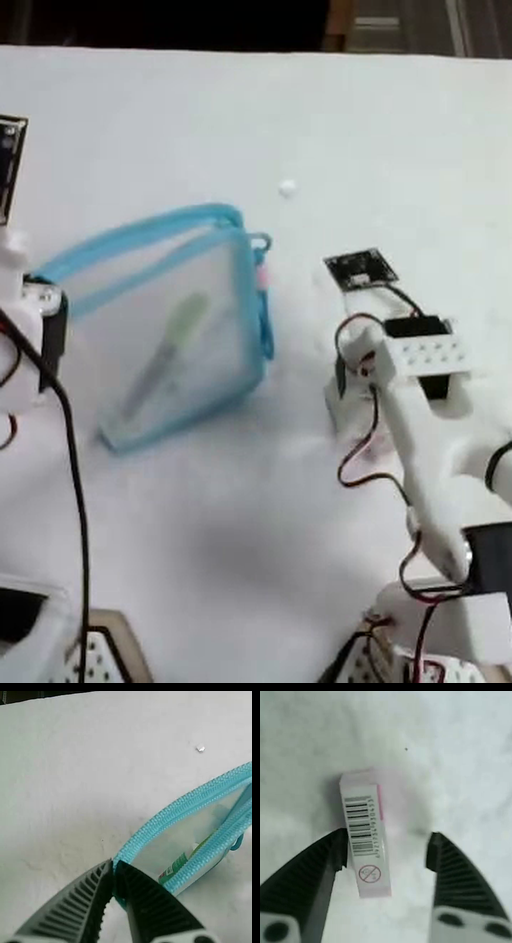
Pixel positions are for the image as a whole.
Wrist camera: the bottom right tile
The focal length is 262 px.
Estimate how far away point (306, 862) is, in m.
0.105
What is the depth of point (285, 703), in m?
0.109
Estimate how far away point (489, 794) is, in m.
0.129
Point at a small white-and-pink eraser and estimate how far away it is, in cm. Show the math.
Pixel: (365, 833)
Edge pixels: (348, 837), (385, 832)
Span in pixels = sqrt((385 - 348)^2 + (837 - 832)^2) = 37 px
Actual span ≈ 1.7 cm
Distance = focal length * actual span / span in pixels = 262 * 1.7 / 37 = 12.0 cm
